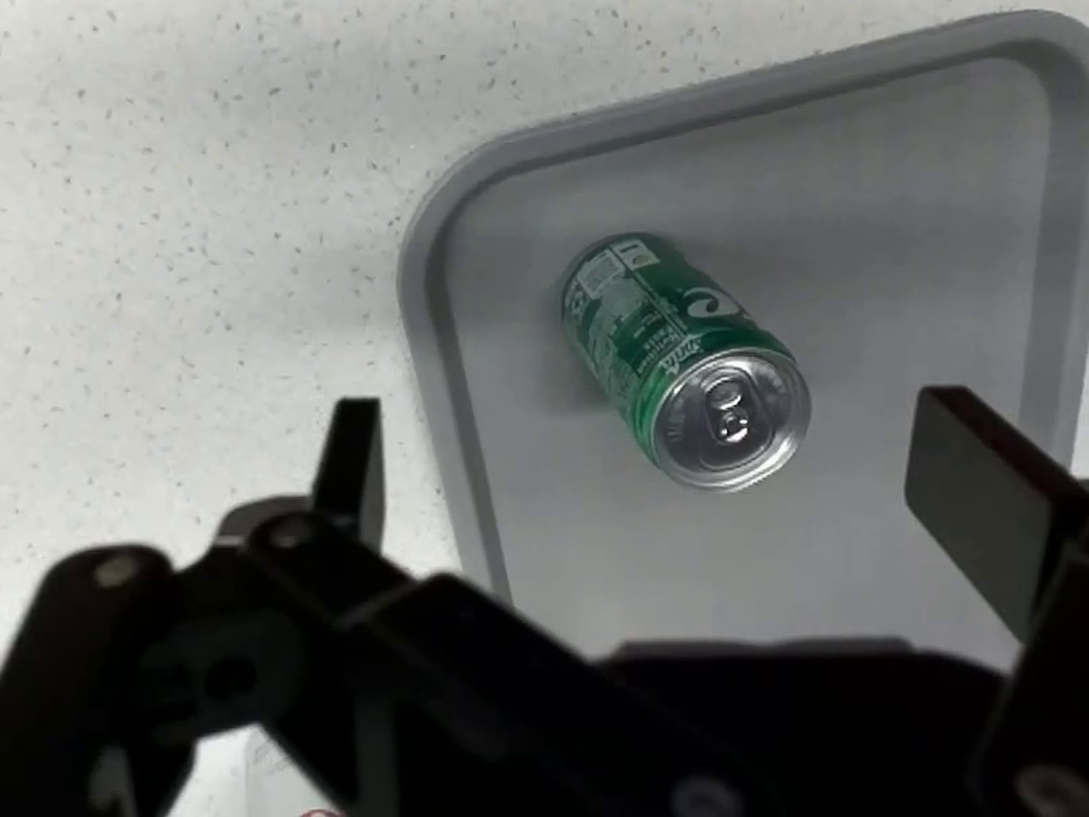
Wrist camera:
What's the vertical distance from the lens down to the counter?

13.8 inches

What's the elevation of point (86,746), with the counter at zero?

11.3 inches

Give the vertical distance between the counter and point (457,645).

11.2 inches

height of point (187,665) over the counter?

10.5 inches

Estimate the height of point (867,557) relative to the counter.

0.0 inches

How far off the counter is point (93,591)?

10.4 inches

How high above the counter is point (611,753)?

11.9 inches

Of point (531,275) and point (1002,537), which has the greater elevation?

point (1002,537)

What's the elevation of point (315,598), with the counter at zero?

10.7 inches

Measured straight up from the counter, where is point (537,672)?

11.5 inches

